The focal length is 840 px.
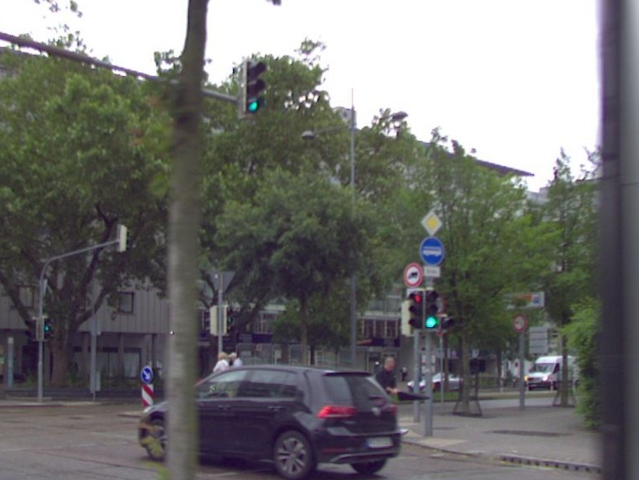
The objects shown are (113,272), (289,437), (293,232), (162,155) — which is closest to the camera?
(162,155)

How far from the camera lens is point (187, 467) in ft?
37.5

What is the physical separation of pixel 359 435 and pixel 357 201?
1850 cm

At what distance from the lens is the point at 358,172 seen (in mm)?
44341

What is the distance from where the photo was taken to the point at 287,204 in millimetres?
29460

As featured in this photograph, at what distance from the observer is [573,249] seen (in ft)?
104

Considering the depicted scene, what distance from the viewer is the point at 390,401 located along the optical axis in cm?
1031

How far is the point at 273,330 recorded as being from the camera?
62.1 meters

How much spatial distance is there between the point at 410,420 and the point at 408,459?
54cm

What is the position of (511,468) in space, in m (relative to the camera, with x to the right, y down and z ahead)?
(2.93, 3.44, 13.19)

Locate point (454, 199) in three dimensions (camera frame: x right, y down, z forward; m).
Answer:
(3.74, -1.07, 24.88)

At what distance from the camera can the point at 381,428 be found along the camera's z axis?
33.0 ft

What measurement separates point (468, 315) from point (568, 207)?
861 centimetres

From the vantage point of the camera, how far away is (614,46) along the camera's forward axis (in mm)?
2365

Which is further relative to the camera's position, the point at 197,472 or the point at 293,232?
the point at 293,232

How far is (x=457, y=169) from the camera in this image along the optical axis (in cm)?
2643

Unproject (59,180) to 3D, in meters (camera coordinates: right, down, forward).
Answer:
(-10.35, -2.33, 33.00)

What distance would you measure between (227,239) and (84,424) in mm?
11361

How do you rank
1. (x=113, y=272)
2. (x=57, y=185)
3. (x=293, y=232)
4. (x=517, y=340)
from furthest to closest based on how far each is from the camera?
(x=517, y=340), (x=113, y=272), (x=57, y=185), (x=293, y=232)

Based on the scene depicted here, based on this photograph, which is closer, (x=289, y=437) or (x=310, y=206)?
(x=289, y=437)

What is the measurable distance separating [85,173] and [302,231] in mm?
8564

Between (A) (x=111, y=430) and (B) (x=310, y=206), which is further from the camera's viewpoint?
(B) (x=310, y=206)

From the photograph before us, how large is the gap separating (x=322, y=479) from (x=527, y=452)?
580 cm
